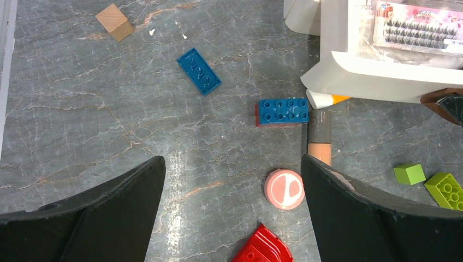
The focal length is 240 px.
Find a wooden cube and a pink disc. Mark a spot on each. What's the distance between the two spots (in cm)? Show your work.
Wooden cube: at (111, 17), depth ≈ 30.8 cm
Pink disc: at (283, 185), depth ≈ 32.0 cm
Difference in the image plane ≈ 32.0 cm
Depth difference = 32.0 - 30.8 = 1.2 cm
Total distance = √(difference in the image plane² + depth difference²) = √(32.0² + 1.2²) = 32.0 cm
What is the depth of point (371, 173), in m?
0.35
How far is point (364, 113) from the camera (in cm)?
36.1
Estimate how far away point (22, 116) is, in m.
0.31
